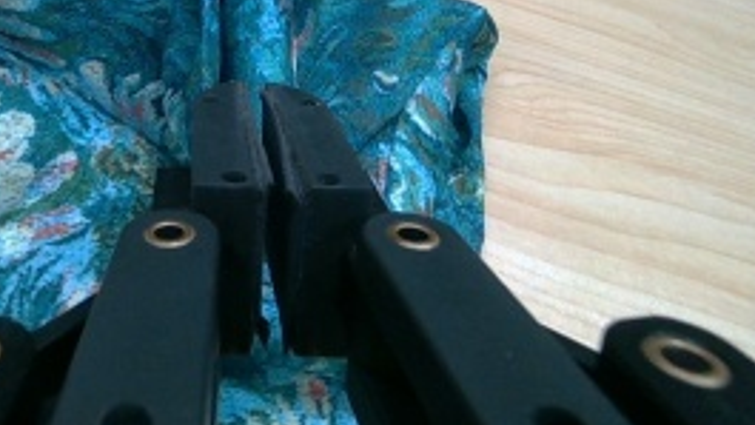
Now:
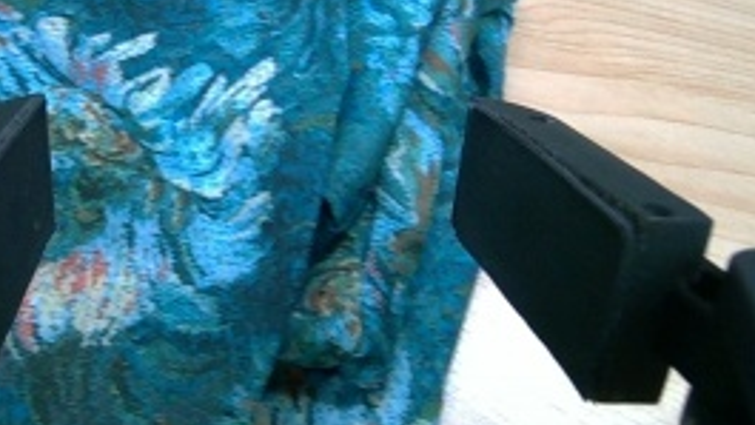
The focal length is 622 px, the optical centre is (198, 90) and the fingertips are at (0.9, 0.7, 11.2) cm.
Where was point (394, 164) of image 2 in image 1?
[397, 199]
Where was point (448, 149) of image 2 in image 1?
[438, 189]
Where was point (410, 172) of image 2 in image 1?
[410, 207]
